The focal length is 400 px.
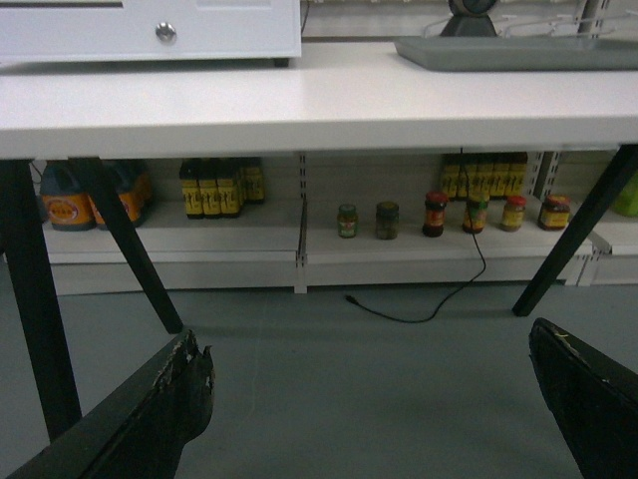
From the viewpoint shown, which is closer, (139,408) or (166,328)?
(139,408)

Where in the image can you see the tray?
(518,51)

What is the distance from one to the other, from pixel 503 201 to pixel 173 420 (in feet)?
5.30

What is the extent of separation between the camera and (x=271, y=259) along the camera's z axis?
4.000ft

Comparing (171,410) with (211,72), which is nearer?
(171,410)

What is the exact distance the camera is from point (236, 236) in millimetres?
1285

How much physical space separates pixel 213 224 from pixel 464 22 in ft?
3.07

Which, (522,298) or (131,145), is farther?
(522,298)

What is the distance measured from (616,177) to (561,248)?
22.5 centimetres

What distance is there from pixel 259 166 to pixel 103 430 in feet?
4.65

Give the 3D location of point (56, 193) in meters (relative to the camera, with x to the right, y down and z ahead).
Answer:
(-0.843, -0.165, 1.242)

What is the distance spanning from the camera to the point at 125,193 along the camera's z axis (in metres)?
1.26

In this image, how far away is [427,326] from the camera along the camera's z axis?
1172 mm

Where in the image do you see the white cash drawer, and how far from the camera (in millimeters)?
[149, 30], 460 millimeters

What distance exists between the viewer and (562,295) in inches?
51.11

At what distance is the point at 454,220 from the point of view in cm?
138.7

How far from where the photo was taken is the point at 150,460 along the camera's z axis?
0.08 metres

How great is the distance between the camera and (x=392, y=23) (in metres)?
1.31

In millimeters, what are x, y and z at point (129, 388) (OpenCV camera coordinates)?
(-38, 28, 77)
